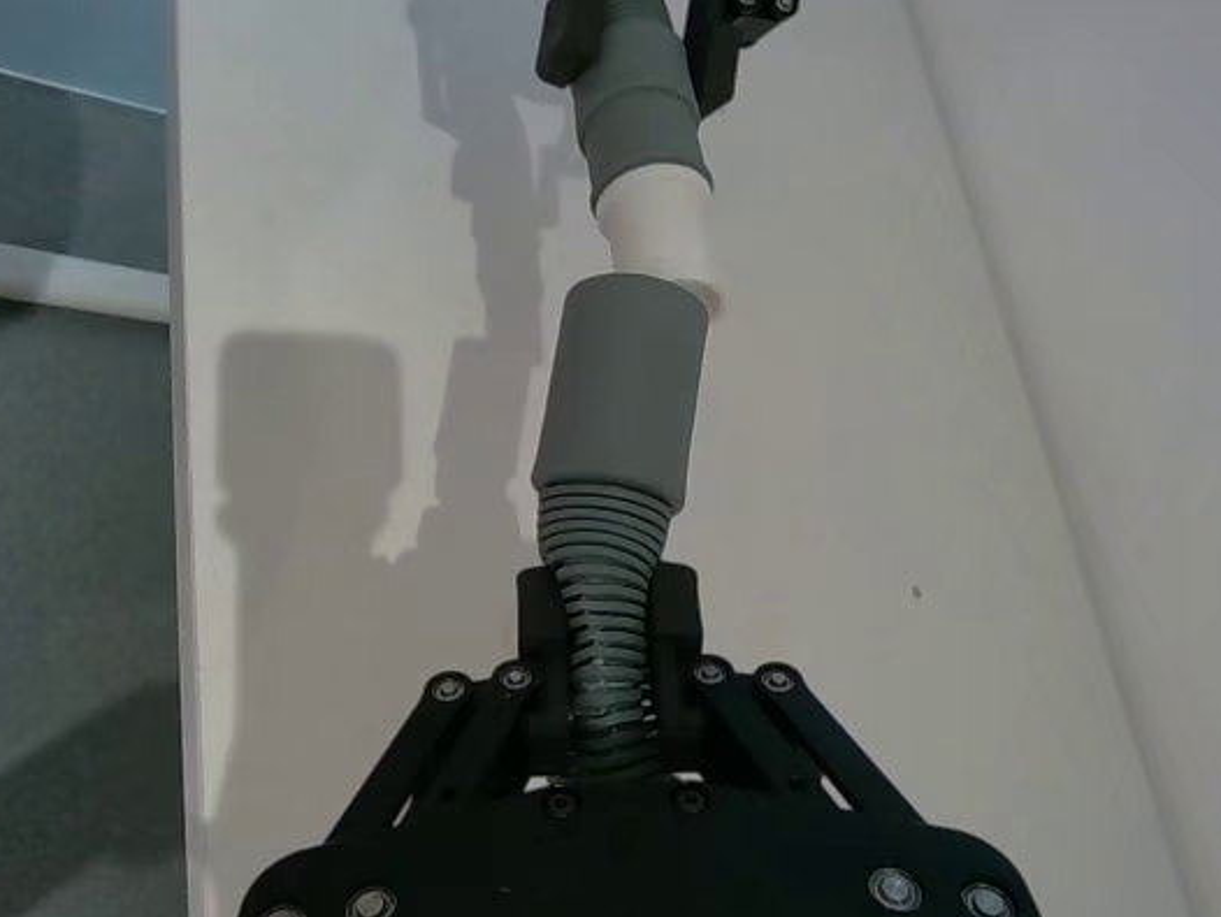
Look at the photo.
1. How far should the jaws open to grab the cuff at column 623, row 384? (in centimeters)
2.8 cm wide.
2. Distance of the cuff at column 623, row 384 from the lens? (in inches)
I'd estimate 6.9 in.
